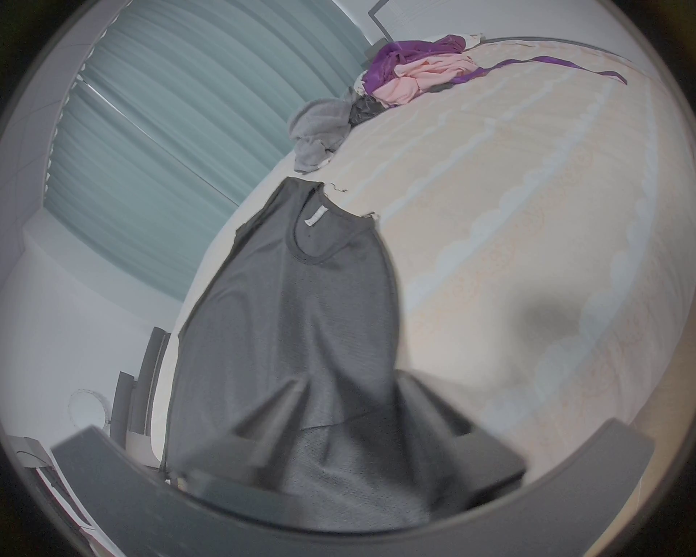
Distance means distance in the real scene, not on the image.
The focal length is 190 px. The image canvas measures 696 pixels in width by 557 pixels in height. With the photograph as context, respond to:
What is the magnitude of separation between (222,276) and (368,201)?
39.8 cm

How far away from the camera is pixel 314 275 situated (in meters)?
0.17

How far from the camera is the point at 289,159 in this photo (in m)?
0.79

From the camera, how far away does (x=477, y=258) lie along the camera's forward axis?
92 mm

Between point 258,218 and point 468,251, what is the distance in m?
0.39

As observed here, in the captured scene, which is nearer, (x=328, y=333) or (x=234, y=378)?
(x=328, y=333)

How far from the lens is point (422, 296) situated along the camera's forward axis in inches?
4.09

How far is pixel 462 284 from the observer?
91 mm

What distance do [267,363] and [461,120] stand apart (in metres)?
0.31

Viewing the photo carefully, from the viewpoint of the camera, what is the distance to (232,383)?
175 millimetres

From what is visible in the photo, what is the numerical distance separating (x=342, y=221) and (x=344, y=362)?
0.449ft

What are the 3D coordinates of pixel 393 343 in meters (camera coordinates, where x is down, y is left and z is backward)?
(0.035, -0.025, -0.098)

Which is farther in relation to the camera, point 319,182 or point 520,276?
point 319,182

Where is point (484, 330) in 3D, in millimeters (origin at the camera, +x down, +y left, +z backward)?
(24, -64, -75)

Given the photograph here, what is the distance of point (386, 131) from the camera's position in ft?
0.85

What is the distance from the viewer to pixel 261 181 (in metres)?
1.02

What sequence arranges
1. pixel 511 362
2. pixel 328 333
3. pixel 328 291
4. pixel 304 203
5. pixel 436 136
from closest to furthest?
pixel 511 362 < pixel 328 333 < pixel 328 291 < pixel 436 136 < pixel 304 203

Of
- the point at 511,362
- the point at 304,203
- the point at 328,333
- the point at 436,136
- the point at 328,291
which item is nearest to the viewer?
the point at 511,362

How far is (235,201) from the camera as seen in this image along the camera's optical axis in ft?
4.66

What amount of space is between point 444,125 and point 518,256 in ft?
0.66

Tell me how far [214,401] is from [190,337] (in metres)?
0.28

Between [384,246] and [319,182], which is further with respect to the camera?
[319,182]

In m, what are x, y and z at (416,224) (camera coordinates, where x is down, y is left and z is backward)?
(-0.040, -0.051, -0.132)
